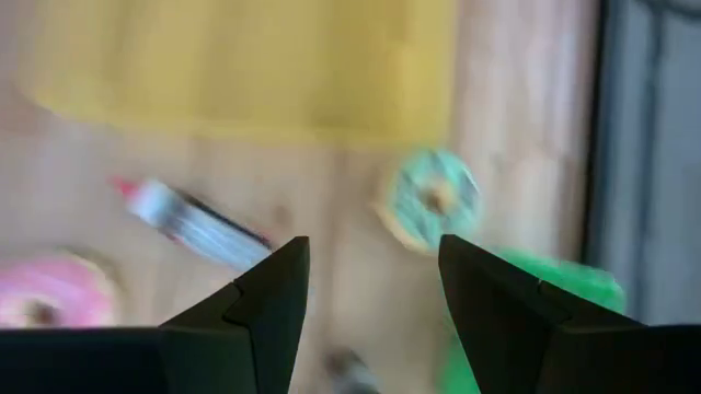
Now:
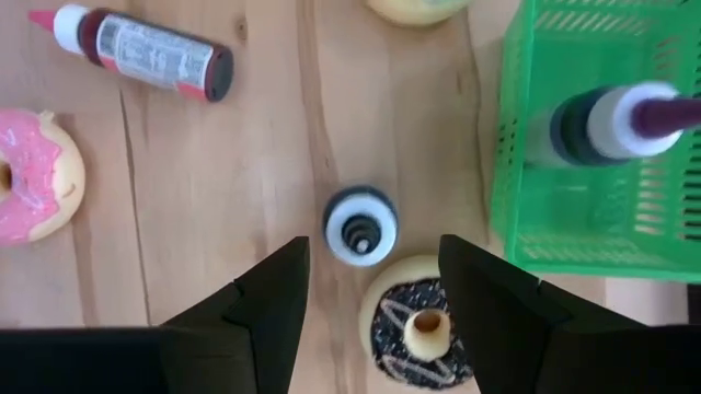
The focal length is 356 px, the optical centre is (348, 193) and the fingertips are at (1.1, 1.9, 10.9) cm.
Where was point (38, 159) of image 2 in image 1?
[89, 312]
